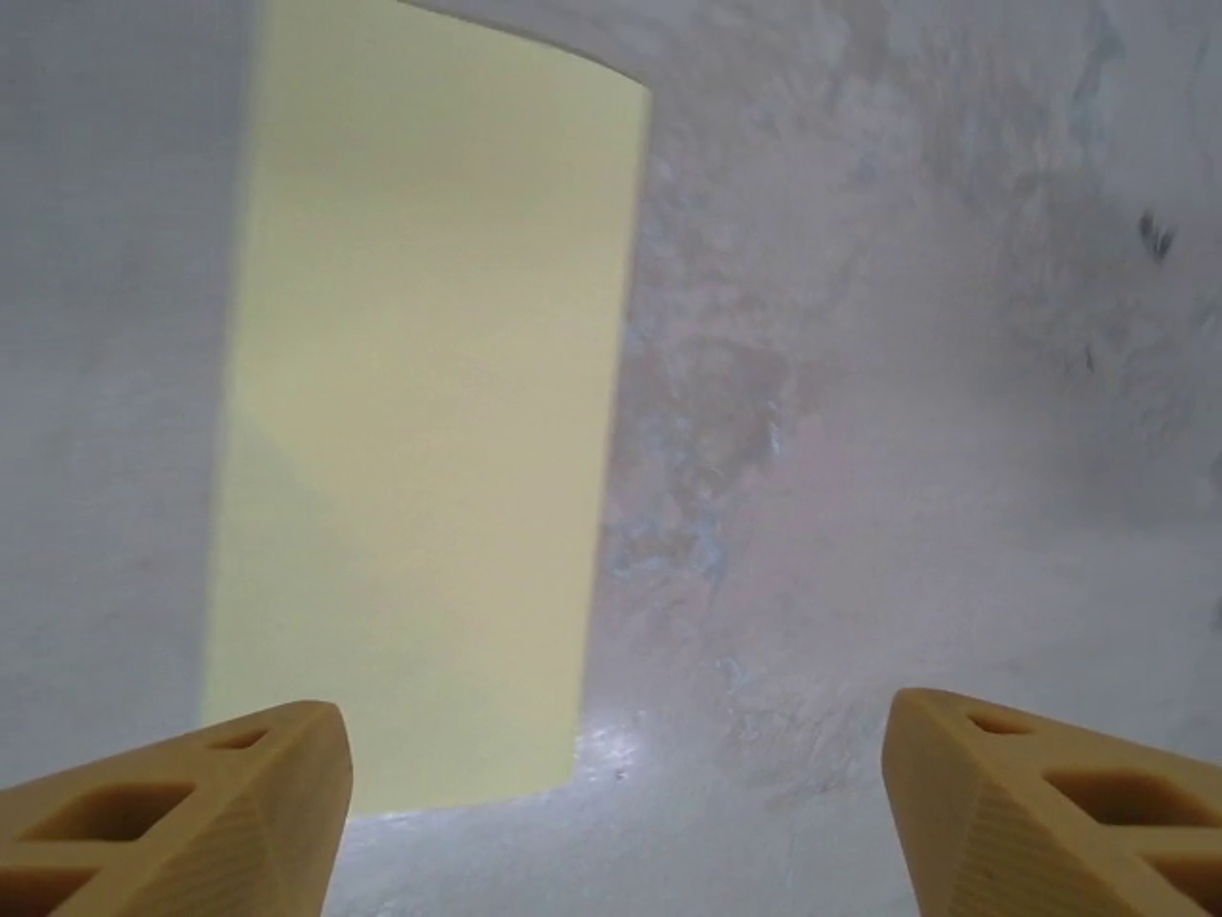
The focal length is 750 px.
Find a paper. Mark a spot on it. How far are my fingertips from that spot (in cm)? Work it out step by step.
Where the fingertips would meet: at (609, 725), depth ≈ 9.4 cm
Paper: at (443, 172), depth ≈ 18.6 cm
Forward = object depth − fingertip depth = 18.6 − 9.4 = 9.2 cm
Right of the fingertips ≈ -4.1 cm
Down from the fingertips ≈ -10.5 cm
Total distance = √(forward² + right² + down²) = √(9.2² + (-4.1)² + (-10.5)²) = 14.5 cm
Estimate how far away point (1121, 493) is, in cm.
35.2
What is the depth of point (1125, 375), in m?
0.34
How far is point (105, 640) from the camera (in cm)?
16.1
